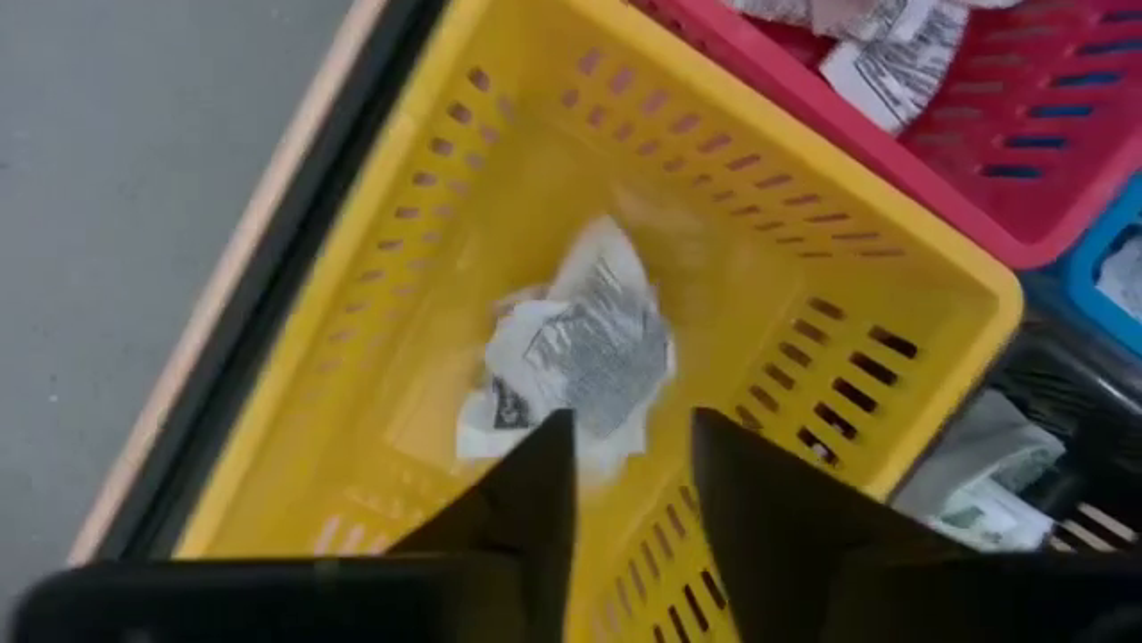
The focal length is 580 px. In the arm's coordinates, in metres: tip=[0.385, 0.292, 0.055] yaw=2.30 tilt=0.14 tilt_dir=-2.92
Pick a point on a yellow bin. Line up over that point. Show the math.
Yellow bin: pixel (357, 306)
Spot straight below the gripper: (611, 383)
Offset right in the picture: about -0.052 m
Offset up in the picture: about 0.022 m
Picture right, in the arm's axes = (cos(yaw), sin(yaw)) = (cos(2.30), sin(2.30)) = (-0.666, 0.746)
Picture up, in the arm's axes = (-sin(yaw), cos(yaw)) = (-0.746, -0.666)
Move = offset right * picture right + offset up * picture up = -0.052 * (-0.666, 0.746) + 0.022 * (-0.746, -0.666) = (0.018, -0.053) m
New position = tip + move = (0.385, 0.292) + (0.018, -0.053) = (0.403, 0.239) m
Length of the move = sqrt(0.018^2 + (-0.053)^2) = 0.056 m
Lined up already (within 0.02 m)? 0.056 >= 0.02, so no
